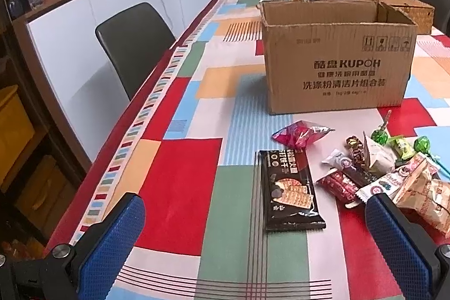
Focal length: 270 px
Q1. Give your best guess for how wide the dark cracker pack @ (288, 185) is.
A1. roughly 58 mm

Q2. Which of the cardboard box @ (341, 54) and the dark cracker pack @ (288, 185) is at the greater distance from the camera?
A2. Probably the cardboard box.

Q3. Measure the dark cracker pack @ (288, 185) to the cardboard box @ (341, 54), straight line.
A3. 195 mm or so.

